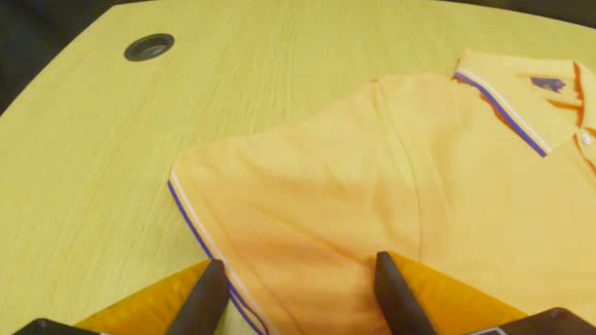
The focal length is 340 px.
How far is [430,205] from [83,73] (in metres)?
0.333

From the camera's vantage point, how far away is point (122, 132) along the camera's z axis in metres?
0.217

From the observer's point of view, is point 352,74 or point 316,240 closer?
point 316,240

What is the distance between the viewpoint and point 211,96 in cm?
24.1

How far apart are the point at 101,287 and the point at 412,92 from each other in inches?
10.06

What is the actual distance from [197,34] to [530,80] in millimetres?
346

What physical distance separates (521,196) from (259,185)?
6.32 inches

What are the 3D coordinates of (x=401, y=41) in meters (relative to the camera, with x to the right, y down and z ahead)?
(0.105, -0.140, 0.296)

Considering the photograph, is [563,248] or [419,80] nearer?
[563,248]

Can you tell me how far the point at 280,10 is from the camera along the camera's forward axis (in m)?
0.342

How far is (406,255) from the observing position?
15.6cm

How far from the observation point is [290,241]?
162 mm

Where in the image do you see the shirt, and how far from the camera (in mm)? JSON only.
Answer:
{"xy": [462, 198], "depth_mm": 175}

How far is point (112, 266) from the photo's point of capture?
0.493 ft

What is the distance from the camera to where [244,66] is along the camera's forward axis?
0.878ft

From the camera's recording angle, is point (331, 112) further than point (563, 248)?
Yes

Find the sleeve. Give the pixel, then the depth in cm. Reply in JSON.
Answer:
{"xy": [276, 229], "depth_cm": 16.5}

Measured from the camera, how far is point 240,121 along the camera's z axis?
0.729ft

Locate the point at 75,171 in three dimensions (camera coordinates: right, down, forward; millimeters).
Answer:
(-153, 9, 192)
